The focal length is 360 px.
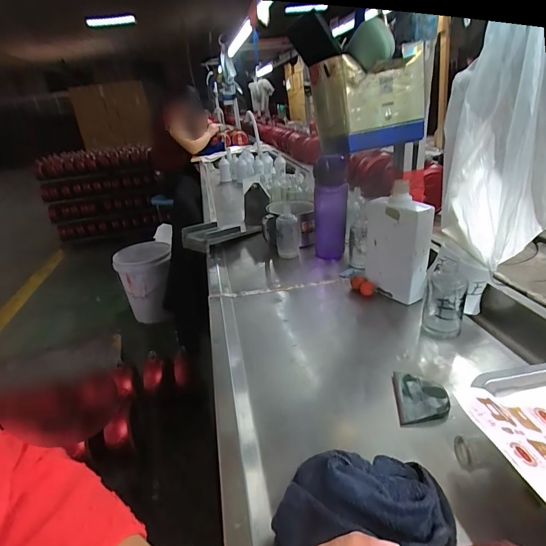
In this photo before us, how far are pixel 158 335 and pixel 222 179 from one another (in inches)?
34.93

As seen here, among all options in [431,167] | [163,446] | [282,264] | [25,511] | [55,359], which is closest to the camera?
[25,511]

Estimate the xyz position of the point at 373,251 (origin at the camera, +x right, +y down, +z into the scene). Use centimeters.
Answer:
(19.1, -4.1, 68.4)

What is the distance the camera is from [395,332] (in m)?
0.681

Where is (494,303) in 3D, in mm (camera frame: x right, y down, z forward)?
(385, 54, 623)

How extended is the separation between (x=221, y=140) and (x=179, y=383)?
2.147 m

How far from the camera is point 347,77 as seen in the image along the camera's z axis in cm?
54.5

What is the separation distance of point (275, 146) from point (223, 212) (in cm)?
160.9

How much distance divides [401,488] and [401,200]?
0.445 metres

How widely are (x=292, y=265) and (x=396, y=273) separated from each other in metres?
0.275

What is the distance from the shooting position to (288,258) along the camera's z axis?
0.874 metres

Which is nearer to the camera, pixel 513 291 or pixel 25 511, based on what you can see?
pixel 25 511

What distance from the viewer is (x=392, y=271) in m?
0.669

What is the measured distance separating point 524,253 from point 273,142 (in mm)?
2157

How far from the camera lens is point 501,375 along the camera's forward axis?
0.375 meters

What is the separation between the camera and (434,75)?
57.9cm

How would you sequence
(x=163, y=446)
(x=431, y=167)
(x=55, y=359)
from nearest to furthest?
(x=431, y=167)
(x=163, y=446)
(x=55, y=359)

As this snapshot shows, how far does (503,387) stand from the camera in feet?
1.197

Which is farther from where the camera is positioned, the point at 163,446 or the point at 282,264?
the point at 163,446

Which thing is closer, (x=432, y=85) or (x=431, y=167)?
(x=432, y=85)

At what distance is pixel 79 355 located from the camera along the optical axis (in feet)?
5.515

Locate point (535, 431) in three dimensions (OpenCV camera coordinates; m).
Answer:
(0.237, 0.143, 0.325)

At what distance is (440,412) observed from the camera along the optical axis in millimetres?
414
